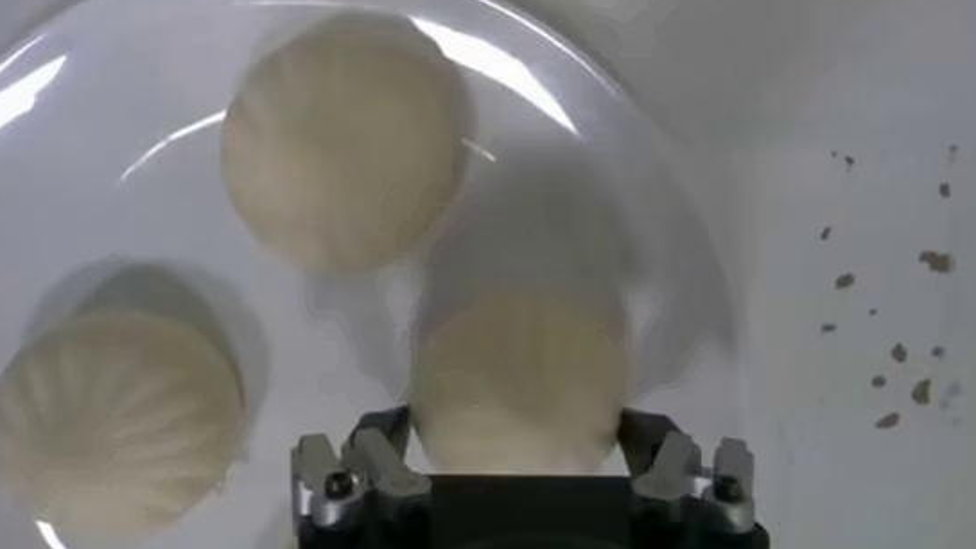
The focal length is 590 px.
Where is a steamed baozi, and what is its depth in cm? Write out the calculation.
Location: (117, 400)
Endpoints: (115, 313), (115, 533)
Apparent span = 533 − 313 = 220 px
True span ≈ 7.5 cm
Distance = focal length × true span ÷ apparent span = 590 × 7.5 ÷ 220 = 20.1 cm
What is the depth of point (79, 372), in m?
0.195
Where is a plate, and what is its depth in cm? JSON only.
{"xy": [70, 214], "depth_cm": 21.5}
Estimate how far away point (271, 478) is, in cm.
23.5
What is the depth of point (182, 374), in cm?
20.7
